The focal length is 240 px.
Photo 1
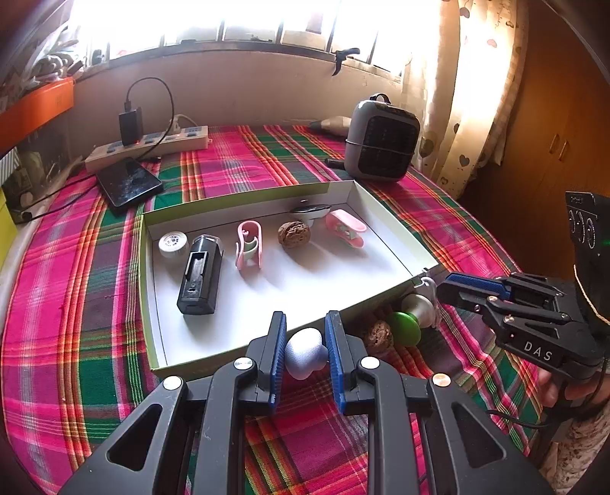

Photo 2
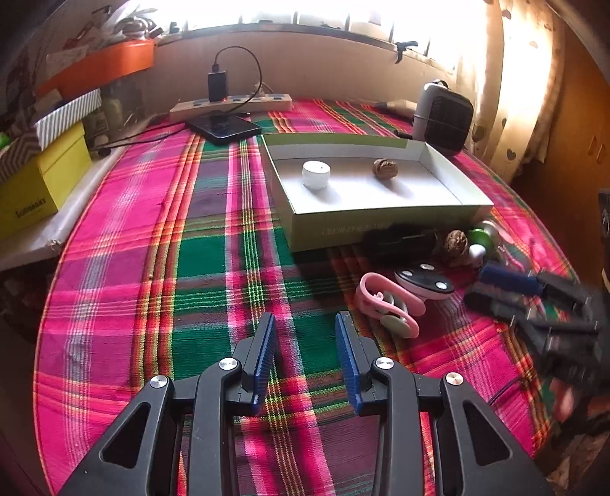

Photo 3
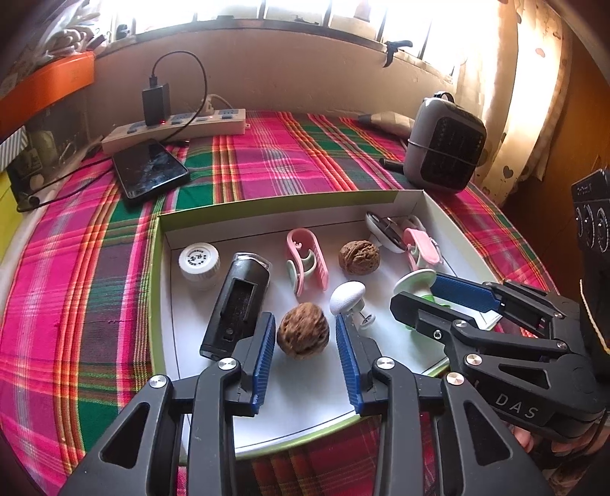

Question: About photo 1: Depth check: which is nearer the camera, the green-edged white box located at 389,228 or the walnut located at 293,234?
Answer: The walnut.

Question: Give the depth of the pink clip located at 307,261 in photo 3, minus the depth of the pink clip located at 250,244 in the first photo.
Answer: -1.7in.

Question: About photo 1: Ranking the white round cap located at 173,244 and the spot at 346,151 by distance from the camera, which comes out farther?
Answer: The spot at 346,151.

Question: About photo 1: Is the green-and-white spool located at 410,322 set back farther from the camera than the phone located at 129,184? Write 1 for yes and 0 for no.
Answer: 0

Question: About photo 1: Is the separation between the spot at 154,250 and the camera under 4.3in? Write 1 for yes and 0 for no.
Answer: 0

